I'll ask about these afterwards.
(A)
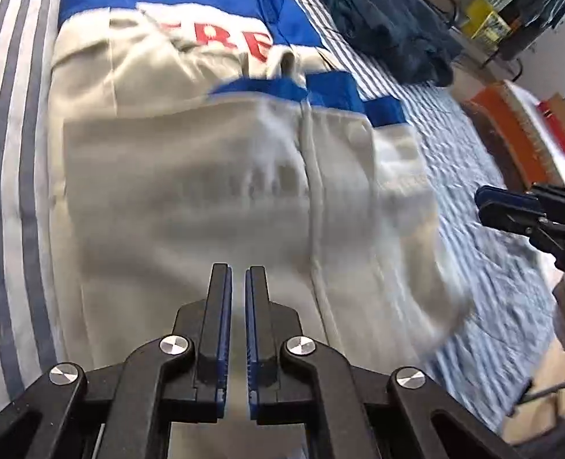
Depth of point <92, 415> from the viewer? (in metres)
0.063 metres

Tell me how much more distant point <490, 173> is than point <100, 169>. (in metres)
0.412 metres

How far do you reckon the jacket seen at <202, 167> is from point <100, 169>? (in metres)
0.043 metres

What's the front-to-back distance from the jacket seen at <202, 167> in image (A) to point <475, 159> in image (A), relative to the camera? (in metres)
0.391 metres

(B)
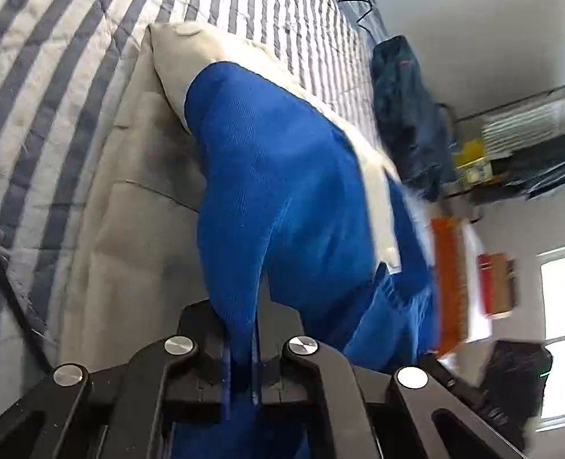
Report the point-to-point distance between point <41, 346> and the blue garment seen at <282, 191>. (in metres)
0.125 metres

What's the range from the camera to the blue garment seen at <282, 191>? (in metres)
0.108 metres

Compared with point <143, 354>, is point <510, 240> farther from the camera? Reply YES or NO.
YES

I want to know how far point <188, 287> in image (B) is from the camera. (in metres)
0.154 metres

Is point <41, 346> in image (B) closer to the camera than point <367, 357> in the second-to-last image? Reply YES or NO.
YES

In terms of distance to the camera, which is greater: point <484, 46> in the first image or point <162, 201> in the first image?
Point <484, 46> in the first image

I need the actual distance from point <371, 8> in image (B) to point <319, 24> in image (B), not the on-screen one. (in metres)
0.687 metres

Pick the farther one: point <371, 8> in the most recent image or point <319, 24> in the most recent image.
Point <371, 8> in the most recent image

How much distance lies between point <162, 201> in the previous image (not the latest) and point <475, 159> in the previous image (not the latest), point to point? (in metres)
0.555 metres

